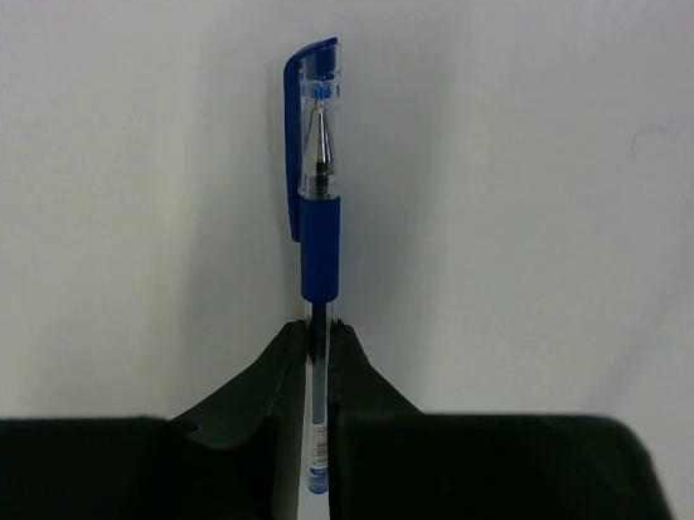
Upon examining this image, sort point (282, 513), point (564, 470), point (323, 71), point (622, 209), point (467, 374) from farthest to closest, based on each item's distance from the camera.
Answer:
point (467, 374) > point (622, 209) > point (323, 71) > point (282, 513) > point (564, 470)

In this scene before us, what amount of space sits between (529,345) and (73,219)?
14.1 centimetres

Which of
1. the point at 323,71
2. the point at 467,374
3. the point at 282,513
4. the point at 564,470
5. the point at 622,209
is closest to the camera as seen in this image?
the point at 564,470

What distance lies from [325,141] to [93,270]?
0.080m

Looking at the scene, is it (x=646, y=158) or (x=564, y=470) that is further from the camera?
(x=646, y=158)

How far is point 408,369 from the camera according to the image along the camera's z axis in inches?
6.34

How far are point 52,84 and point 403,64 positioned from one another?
8.6 cm

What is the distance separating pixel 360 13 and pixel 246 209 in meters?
0.057

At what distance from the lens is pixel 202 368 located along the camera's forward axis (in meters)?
0.160

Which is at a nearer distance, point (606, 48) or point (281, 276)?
point (606, 48)

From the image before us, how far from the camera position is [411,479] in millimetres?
31

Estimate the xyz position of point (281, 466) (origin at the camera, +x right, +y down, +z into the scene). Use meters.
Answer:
(-0.011, 0.034, 0.080)

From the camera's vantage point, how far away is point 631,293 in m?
0.148

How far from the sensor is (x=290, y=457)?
3.68 inches

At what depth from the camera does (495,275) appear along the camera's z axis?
14.5 centimetres

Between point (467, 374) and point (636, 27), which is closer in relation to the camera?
point (636, 27)

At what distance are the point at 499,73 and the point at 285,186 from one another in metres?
0.060

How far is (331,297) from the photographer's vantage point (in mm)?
137

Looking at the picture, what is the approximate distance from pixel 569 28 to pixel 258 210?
88mm

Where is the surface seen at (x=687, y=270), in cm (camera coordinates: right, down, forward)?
(9.9, 0.3, 14.5)

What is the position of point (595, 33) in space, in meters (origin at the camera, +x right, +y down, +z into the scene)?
(0.057, -0.052, 0.116)

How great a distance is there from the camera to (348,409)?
0.082m

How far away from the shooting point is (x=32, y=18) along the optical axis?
0.372ft
